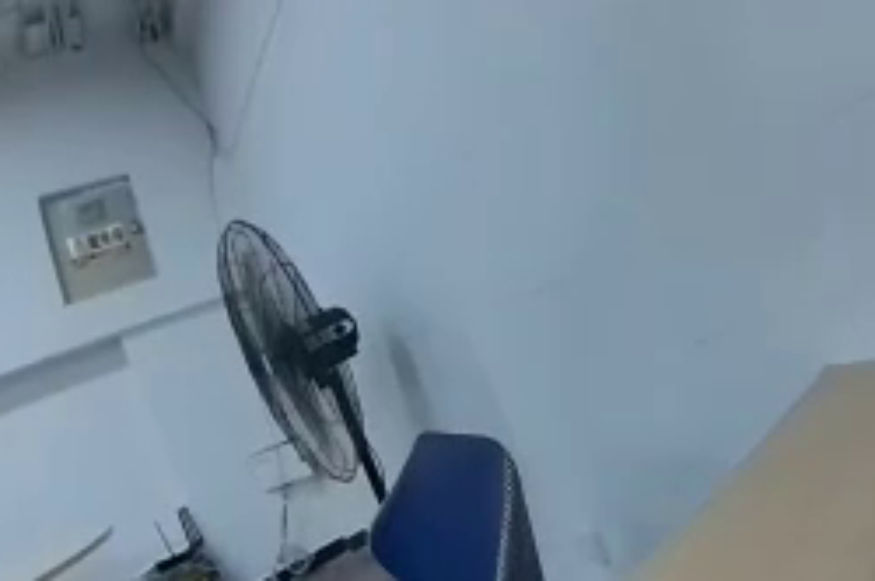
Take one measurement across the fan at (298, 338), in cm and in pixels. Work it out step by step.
Real span ≈ 82.1 cm
Edges: (253, 225), (353, 475)
Span in the image = √((353 - 253)² + (475 - 225)²) = 269 px
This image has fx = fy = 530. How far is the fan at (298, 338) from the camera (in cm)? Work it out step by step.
Distance from the camera = focal length · real span / span in the image = 530 · 82.1 / 269 = 161.8 cm
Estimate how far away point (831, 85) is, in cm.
51.2
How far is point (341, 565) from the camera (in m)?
2.537
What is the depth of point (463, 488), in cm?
72.5
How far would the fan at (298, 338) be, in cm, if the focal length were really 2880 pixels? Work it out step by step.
Distance from the camera = focal length · real span / span in the image = 2880 · 82.1 / 269 = 879.0 cm
